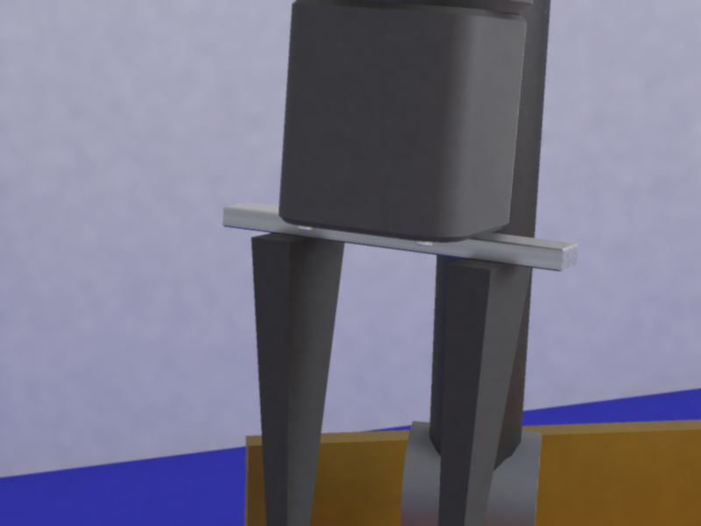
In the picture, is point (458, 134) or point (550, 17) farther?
point (550, 17)

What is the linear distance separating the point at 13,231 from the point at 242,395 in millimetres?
693

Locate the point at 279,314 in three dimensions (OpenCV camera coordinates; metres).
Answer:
(-0.020, 0.014, 0.402)

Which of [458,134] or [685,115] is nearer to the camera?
[458,134]

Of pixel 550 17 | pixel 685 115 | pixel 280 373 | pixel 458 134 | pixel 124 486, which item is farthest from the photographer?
pixel 685 115

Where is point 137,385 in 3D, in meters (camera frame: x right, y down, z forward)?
(-0.498, 0.285, 3.358)

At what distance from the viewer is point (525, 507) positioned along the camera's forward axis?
36.31 inches

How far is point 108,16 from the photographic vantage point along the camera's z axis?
10.202 ft

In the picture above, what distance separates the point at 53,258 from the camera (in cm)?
320.2

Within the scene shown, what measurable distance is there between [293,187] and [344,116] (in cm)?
2.4

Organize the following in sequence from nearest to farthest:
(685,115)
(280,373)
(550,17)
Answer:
(280,373) → (550,17) → (685,115)

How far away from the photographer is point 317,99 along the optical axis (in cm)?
37.6

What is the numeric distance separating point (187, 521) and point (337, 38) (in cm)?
281.9

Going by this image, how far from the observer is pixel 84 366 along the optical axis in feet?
10.812

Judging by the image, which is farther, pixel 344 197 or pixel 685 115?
pixel 685 115

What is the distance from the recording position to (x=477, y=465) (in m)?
0.394

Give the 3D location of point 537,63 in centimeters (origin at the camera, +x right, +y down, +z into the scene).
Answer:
(10.9, -11.6, 83.8)

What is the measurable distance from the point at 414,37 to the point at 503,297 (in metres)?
0.075

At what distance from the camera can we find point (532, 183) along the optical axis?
0.868 meters

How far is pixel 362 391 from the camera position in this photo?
3.599 meters

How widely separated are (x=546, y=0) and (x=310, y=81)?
48.1cm

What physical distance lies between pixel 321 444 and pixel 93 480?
7.505 feet

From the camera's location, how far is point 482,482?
40.3 centimetres
